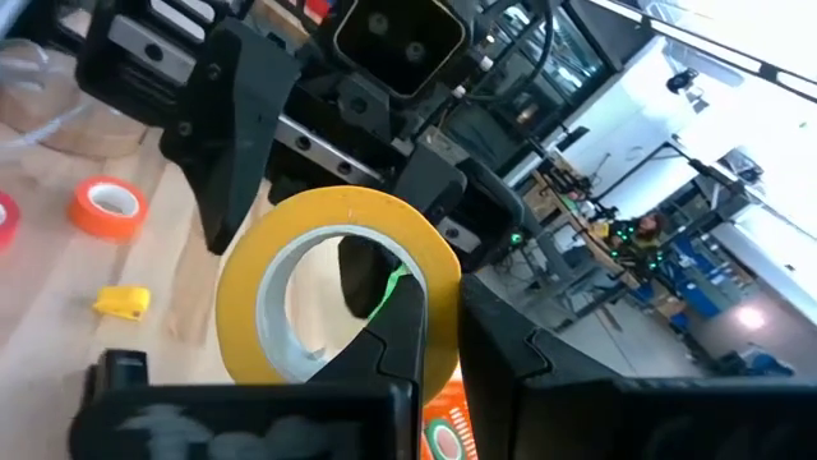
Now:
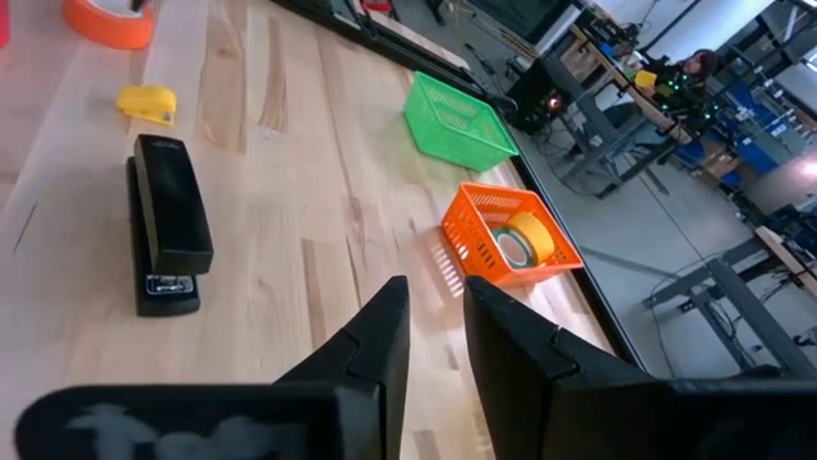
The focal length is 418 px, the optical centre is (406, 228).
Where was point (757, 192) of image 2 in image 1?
[704, 335]
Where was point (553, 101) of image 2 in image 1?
[515, 236]
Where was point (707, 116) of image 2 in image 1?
[653, 266]
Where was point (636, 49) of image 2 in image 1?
[589, 198]
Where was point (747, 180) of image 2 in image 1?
[694, 323]
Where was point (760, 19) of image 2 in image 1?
[694, 182]
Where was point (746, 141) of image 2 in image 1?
[690, 286]
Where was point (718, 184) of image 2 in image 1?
[668, 324]
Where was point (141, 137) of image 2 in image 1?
[107, 351]
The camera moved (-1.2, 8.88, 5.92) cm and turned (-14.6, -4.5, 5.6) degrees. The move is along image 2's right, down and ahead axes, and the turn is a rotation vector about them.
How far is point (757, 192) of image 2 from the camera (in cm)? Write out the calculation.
Match in image 1: (704, 335)
Lens distortion: small
Without the rotation = (704, 335) rotated by (14.6, 4.5, -5.6) degrees = (753, 197)
Parallax in y = 197 - 192 = 5 px, too small to triangulate
Estimated depth ≈ 448.6 cm
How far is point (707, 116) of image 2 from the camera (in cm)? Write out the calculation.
Match in image 1: (653, 266)
Lens distortion: small
Without the rotation = (653, 266) rotated by (14.6, 4.5, -5.6) degrees = (702, 130)
Parallax in y = 130 - 116 = 14 px
Pixels from centre = 130 - 228 = -98 px
Depth = (focal length · move down - pixels from centre · move ahead) / parallax = (418 · 8.88 - (-98) · 5.92) / 14 = (3711.84 - (-580.16)) / 14 = 4292 / 14 = 306.6 cm
